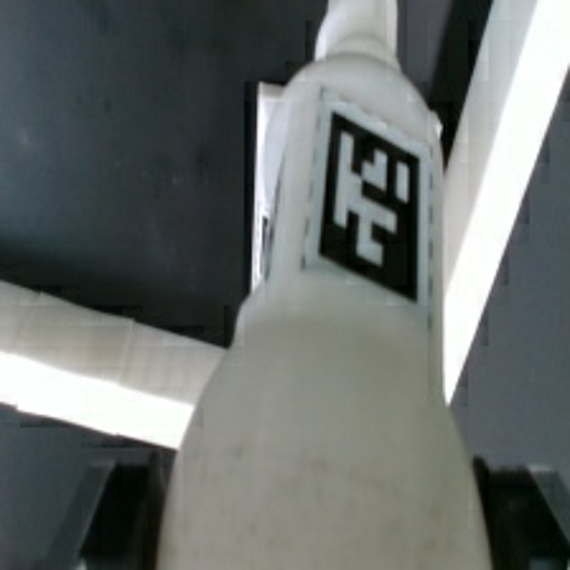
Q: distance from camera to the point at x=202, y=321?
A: 23.1 centimetres
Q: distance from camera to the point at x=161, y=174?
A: 20.1 centimetres
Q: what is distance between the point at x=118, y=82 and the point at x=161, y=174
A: 3.0 centimetres
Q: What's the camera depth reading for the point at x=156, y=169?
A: 20.1 centimetres
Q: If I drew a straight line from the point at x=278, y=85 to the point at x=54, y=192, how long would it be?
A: 11.7 centimetres
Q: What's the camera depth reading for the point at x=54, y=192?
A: 20.3 centimetres
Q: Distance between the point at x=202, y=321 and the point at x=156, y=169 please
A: 5.6 centimetres
